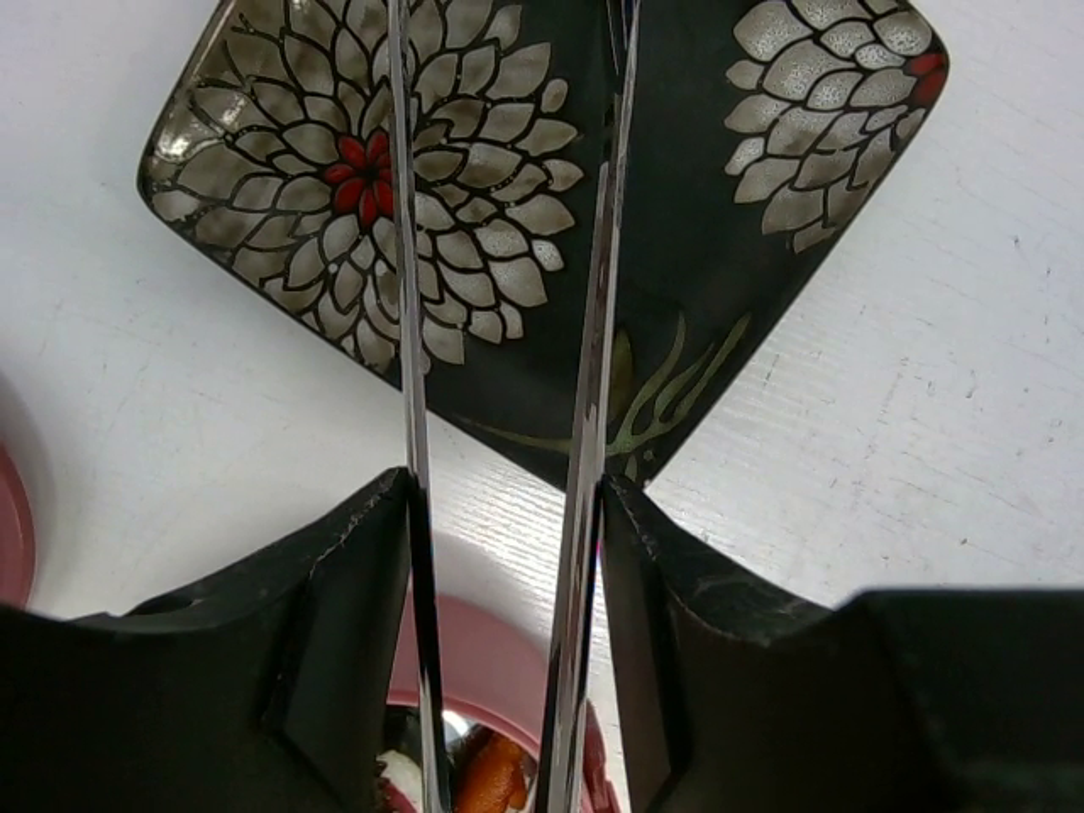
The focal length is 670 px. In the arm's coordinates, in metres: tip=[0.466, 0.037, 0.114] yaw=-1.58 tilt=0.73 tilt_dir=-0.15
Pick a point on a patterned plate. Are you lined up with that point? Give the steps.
Patterned plate: pixel (781, 105)
Spot straight below the gripper: (487, 425)
Offset right in the picture: about 0.100 m
Offset up in the picture: about 0.106 m
Picture right, in the arm's axes = (cos(yaw), sin(yaw)) = (cos(-1.58), sin(-1.58)) = (-0.009, -1.000)
Picture up, in the arm's axes = (-sin(yaw), cos(yaw)) = (1.000, -0.009)
Move = offset right * picture right + offset up * picture up = 0.100 * (-0.009, -1.000) + 0.106 * (1.000, -0.009) = (0.105, -0.101) m
Target = tip + move = (0.466, 0.037) + (0.105, -0.101) = (0.571, -0.064) m
Distance to move = sqrt(0.105^2 + (-0.101)^2) = 0.146 m
Lined up (within 0.02 m)? 0.146 >= 0.02, so no
